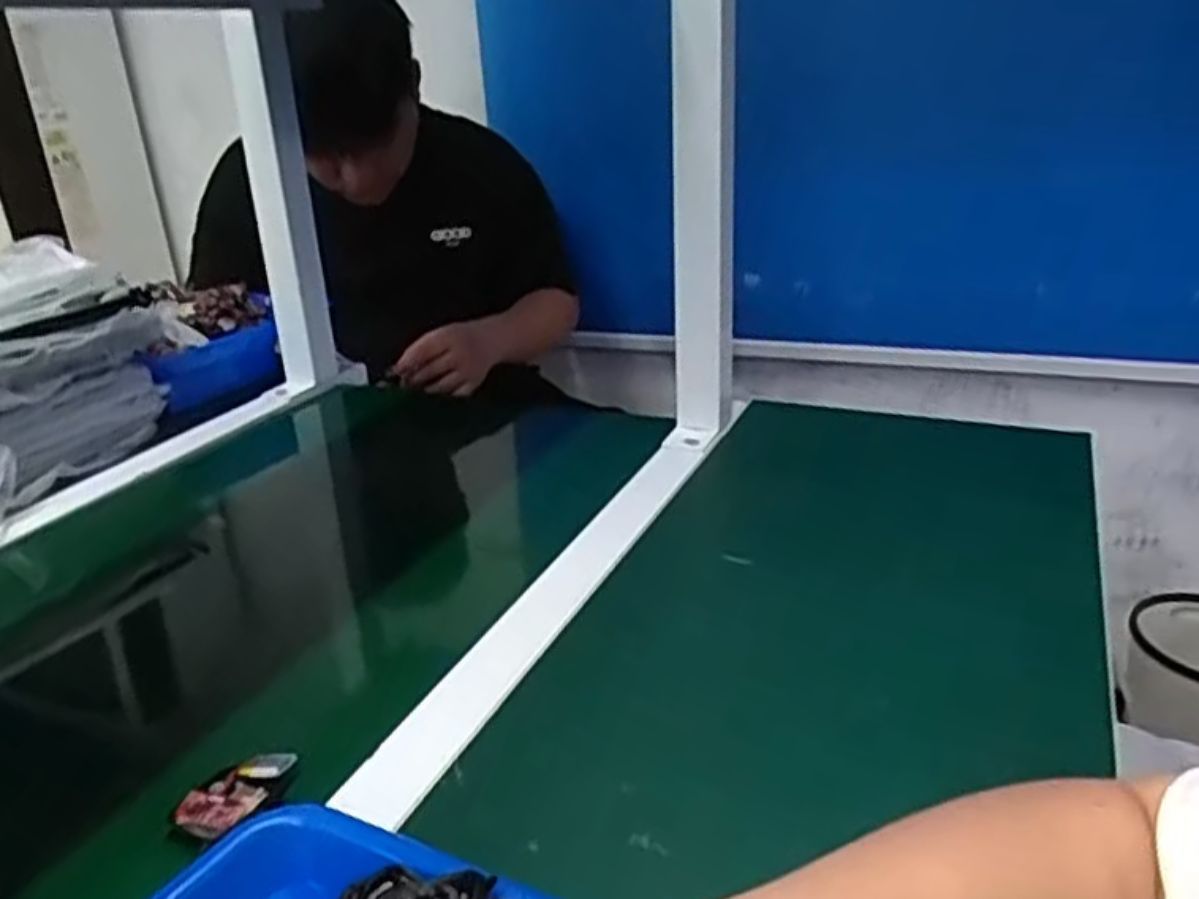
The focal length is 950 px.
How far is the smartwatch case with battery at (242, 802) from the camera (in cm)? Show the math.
Endpoints: (174, 830), (298, 755)
Real span ≈ 6.6 cm
Span in the image = √((298 − 174)² + (830 − 755)²) = 145 px
Depth = focal length × real span / span in the image = 950 × 6.6 / 145 = 43.2 cm
